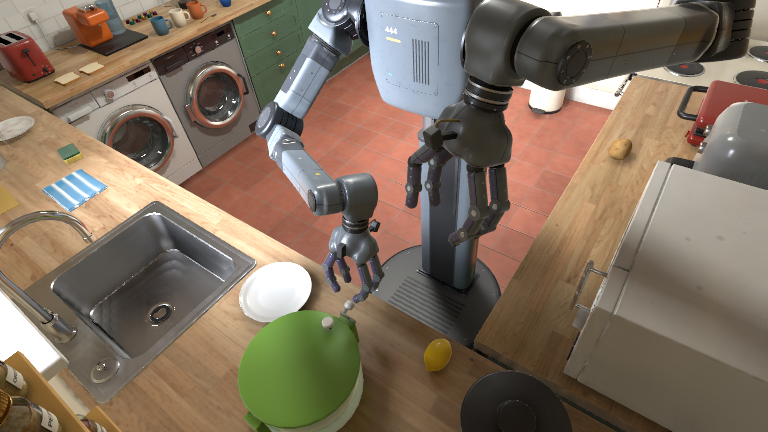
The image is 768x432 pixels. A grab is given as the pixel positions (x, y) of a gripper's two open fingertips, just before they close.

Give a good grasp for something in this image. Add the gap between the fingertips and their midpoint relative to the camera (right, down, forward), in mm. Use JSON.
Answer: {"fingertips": [[420, 355], [455, 357]], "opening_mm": 82, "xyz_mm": [127, 331, 1018]}

